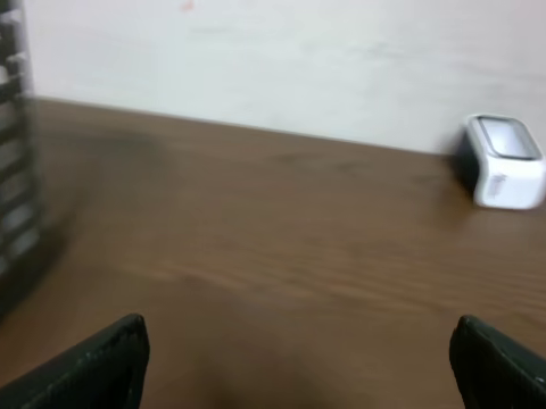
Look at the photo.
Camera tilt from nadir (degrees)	56
